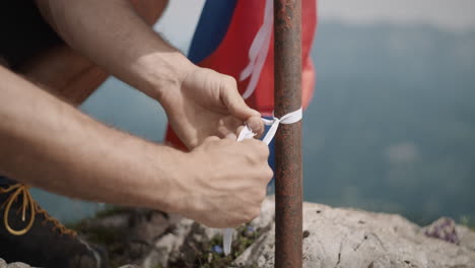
| further back: the white ribbon seen at (267, 140) or the surface at (2, 83) | white ribbon seen at (267, 140) |
| depth order the surface at (236, 51) vs the surface at (32, 91) - farther | surface at (236, 51) |
| distance camera to the surface at (26, 47) (inches) | 44 |
